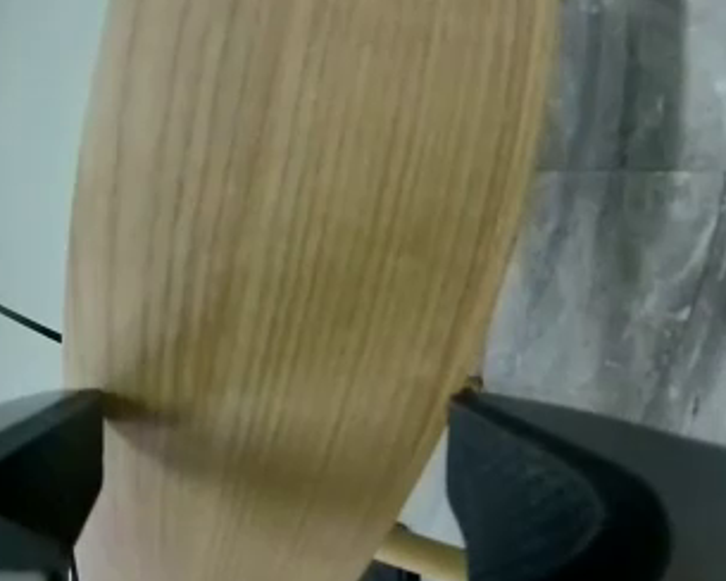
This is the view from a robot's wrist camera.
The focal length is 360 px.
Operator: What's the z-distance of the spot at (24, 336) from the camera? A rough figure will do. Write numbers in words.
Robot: One hundred eighteen centimetres.
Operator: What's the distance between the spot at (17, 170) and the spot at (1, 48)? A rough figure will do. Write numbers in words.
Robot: Fifty-seven centimetres.
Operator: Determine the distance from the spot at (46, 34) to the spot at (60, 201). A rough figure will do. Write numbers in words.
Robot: Seventy centimetres.
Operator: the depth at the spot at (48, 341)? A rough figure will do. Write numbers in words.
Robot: One hundred twenty centimetres.
